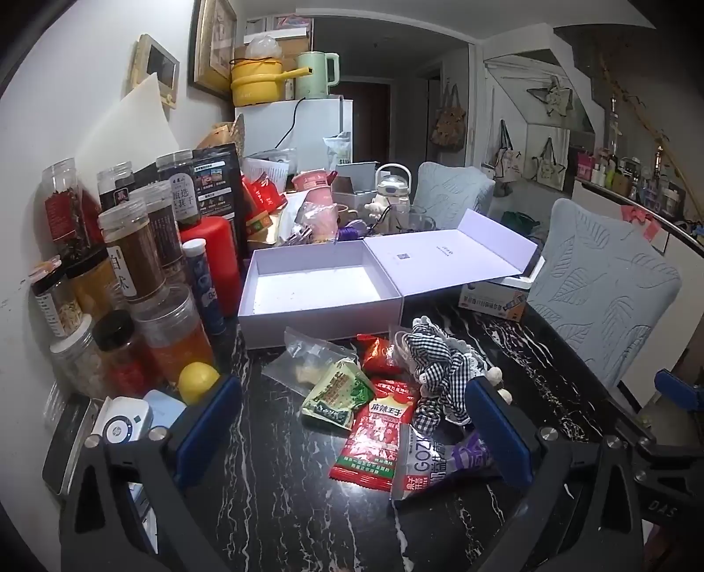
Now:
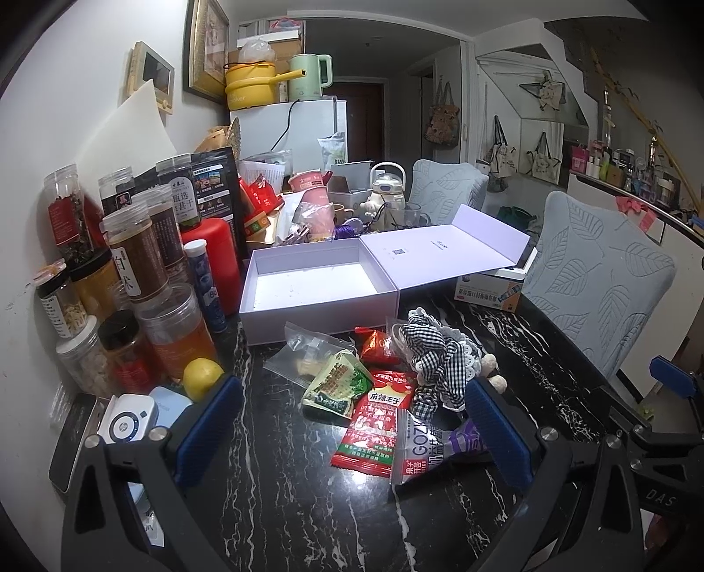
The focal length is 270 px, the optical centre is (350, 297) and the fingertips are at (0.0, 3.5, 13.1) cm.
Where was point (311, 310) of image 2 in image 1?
[312, 316]
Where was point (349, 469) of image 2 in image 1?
[348, 481]
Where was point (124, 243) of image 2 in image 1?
[120, 242]
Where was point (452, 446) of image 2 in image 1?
[455, 463]
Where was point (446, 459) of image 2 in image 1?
[448, 475]
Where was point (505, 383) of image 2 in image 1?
[510, 396]
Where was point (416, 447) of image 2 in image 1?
[417, 463]
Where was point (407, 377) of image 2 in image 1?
[409, 388]
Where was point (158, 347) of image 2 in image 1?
[154, 350]
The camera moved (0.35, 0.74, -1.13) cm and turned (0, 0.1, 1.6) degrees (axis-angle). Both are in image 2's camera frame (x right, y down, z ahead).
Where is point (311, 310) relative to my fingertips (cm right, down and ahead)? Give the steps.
Same point in image 1: (312, 316)
Lens distortion: small
Corrected for the turn = (312, 316) rotated by (0, -0.1, -1.6) degrees = (312, 317)
Disparity in y = 317 - 310 = 7 px, too small to triangulate
Depth ≈ 35.6 cm
Right of the camera = (x - centre x) · depth / focal length = (311 - 350) · 35.6 / 270 = -5.1 cm
Down from the camera = (y - centre y) · depth / focal length = (310 - 297) · 35.6 / 270 = 1.7 cm
From the fingertips = (right, down, depth) - fingertips = (-5.1, 1.7, 35.6) - (0.0, 3.5, 13.1) = (-5.1, -1.8, 22.5) cm
Between the fingers? no
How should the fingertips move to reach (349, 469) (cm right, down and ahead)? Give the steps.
Same point in image 1: (348, 481)
Lens distortion: too large to triangulate
Depth ≈ 21.7 cm
Right of the camera ≈ -0.1 cm
Down from the camera ≈ 16.2 cm
From the fingertips = (right, down, depth) - fingertips = (-0.1, 16.2, 21.7) - (0.0, 3.5, 13.1) = (-0.1, 12.7, 8.6) cm
Between the fingers? no
